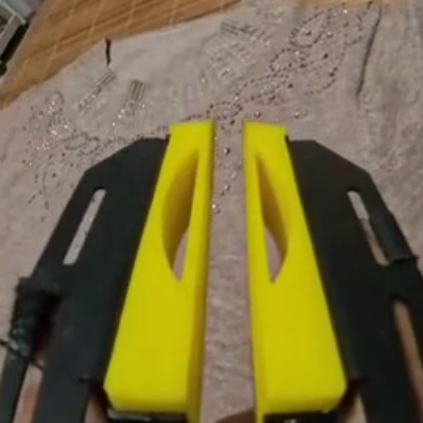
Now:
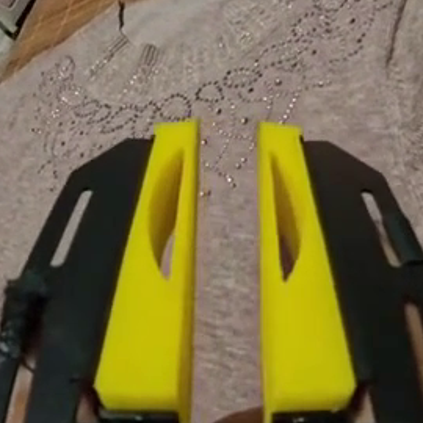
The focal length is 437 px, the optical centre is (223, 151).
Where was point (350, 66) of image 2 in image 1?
[323, 98]
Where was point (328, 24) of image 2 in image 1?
[303, 59]
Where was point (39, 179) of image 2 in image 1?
[30, 208]
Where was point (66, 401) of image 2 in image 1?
on the gripper
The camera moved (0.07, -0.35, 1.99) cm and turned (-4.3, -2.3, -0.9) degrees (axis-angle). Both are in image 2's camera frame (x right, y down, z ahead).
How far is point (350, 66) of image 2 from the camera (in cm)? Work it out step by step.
In image 1: (323, 98)
Lens distortion: small
Without the rotation = (323, 98) rotated by (4.3, 2.3, 0.9) degrees = (344, 65)
Shift in x = 344 - 350 = -6 px, too small to triangulate
Depth: about 25.4 cm
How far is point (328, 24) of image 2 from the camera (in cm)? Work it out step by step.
In image 1: (303, 59)
Lens distortion: too large to triangulate
Depth: about 28.2 cm
